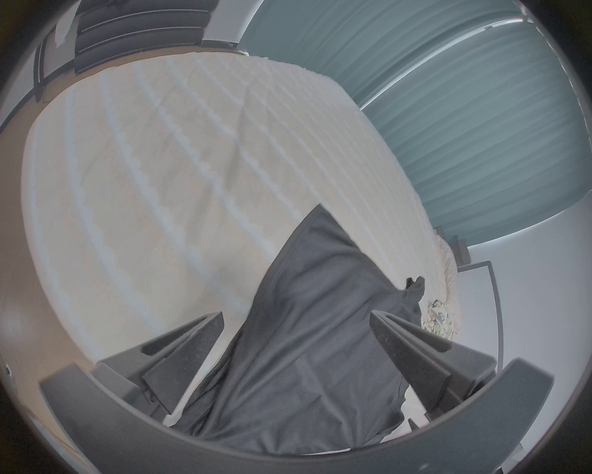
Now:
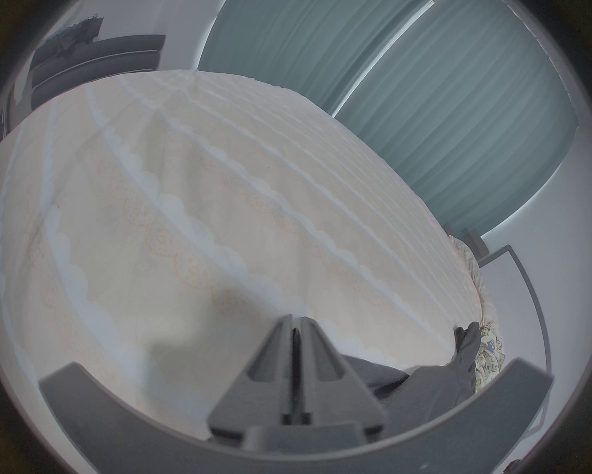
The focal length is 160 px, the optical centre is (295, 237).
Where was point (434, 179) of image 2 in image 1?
[437, 184]
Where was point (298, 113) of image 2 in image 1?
[335, 111]
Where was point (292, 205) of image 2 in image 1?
[329, 173]
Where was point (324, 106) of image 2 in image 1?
[356, 98]
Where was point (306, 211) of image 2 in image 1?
[334, 176]
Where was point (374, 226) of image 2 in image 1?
[364, 195]
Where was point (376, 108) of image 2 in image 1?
[400, 111]
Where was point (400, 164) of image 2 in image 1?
[410, 164]
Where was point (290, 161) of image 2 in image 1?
[329, 151]
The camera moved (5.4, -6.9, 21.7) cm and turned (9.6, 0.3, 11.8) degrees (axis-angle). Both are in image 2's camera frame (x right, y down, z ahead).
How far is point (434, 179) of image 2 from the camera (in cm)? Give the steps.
Same point in image 1: (437, 184)
Lens distortion: too large to triangulate
Depth by eye ≈ 99.4 cm
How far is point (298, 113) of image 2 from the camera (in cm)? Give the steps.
Same point in image 1: (335, 111)
Lens distortion: too large to triangulate
Depth by eye ≈ 41.7 cm
